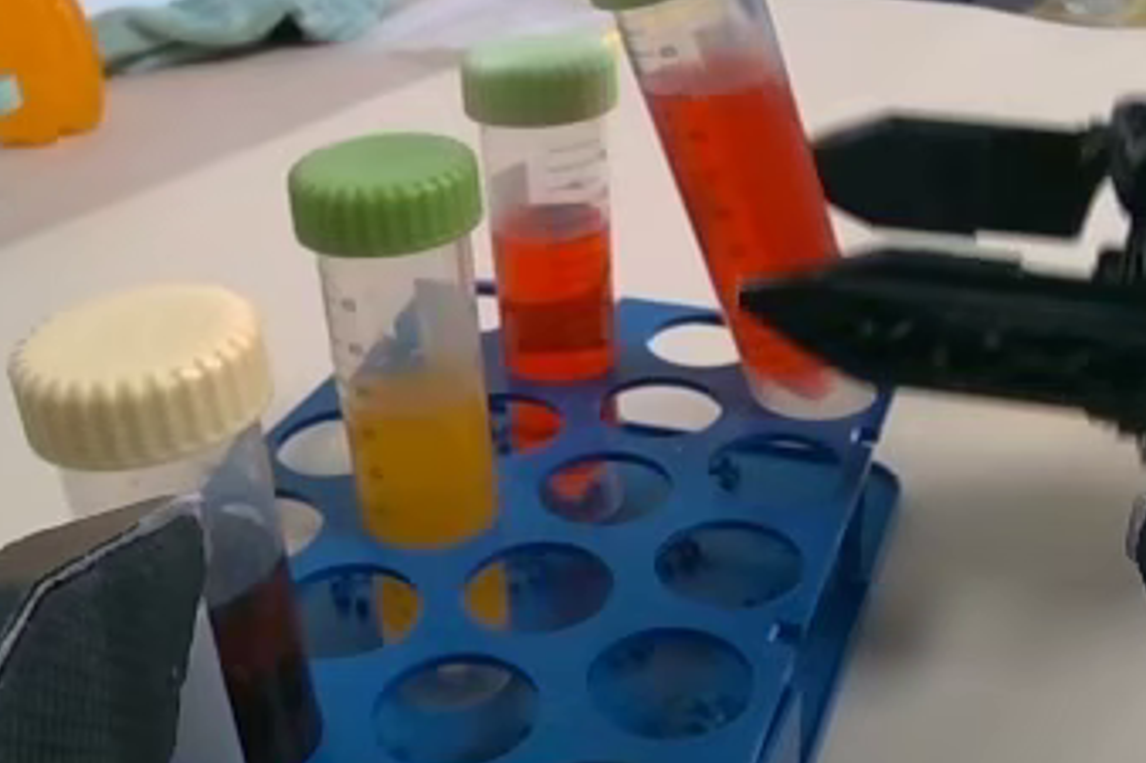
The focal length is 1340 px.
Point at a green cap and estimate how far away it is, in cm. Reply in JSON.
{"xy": [384, 191], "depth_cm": 22.7}
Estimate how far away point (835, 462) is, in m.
0.278
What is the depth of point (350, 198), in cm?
22.8
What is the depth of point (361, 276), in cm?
23.7
